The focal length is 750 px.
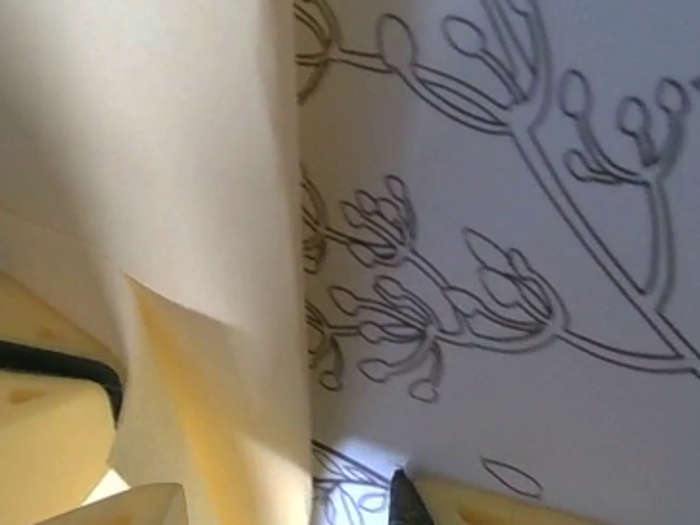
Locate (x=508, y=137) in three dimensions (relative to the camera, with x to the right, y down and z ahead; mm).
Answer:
(15, -12, 71)

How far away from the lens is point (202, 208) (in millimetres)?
96

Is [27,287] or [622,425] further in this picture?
[27,287]

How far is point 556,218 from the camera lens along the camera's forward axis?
0.234ft

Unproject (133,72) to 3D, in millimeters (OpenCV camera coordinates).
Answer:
(-28, -25, 95)

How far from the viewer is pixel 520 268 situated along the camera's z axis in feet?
0.25

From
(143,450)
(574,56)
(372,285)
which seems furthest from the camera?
(143,450)

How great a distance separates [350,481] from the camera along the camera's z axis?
10.1 cm

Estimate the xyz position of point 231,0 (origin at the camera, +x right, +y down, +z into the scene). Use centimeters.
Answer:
(-1.3, -3.0, 8.3)

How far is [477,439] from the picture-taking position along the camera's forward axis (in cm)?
8.6

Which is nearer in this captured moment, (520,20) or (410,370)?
(520,20)

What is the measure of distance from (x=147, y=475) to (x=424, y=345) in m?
0.06

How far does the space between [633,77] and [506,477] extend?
1.77 inches

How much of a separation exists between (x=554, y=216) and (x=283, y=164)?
3.2cm

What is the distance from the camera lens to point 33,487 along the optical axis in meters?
0.10

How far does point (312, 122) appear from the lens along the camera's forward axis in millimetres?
85

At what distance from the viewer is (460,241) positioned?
0.257 ft

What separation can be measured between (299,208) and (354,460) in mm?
34

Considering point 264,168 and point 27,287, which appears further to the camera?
point 27,287

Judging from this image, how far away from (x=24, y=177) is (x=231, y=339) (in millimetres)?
51

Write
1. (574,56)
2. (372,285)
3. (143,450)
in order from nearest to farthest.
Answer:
(574,56) < (372,285) < (143,450)

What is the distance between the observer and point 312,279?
93mm

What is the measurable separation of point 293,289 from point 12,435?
4.5 centimetres
